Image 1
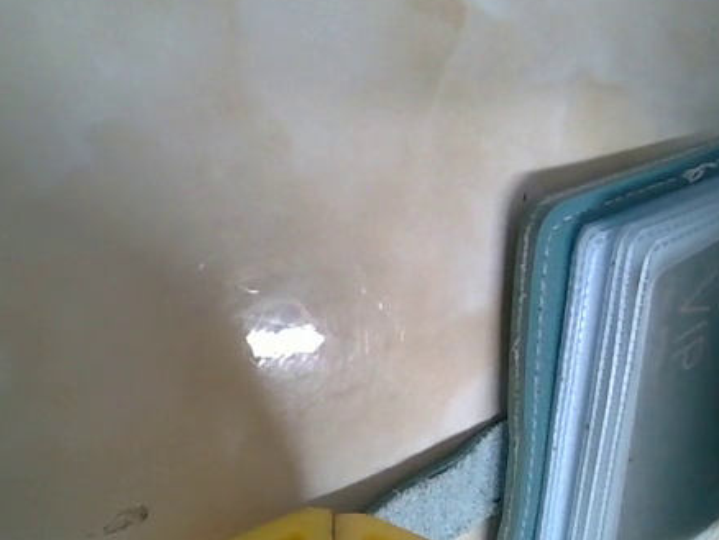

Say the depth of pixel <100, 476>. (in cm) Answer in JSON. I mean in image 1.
{"result_cm": 7.4}
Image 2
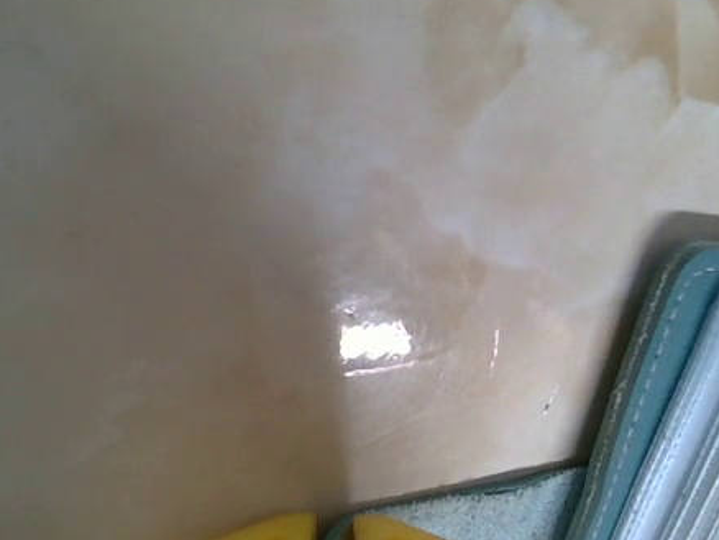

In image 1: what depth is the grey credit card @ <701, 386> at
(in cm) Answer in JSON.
{"result_cm": 12.3}
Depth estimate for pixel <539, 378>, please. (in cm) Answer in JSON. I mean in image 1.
{"result_cm": 10.4}
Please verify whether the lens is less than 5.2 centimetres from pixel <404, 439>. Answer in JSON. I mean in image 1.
{"result": false}
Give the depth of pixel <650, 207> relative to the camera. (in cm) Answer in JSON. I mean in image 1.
{"result_cm": 10.3}
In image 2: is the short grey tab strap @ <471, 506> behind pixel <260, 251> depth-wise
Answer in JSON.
{"result": true}
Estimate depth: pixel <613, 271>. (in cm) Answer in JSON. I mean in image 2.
{"result_cm": 9.6}
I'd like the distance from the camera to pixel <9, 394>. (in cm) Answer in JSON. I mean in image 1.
{"result_cm": 6.4}
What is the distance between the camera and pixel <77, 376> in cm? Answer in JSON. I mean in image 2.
{"result_cm": 6.6}
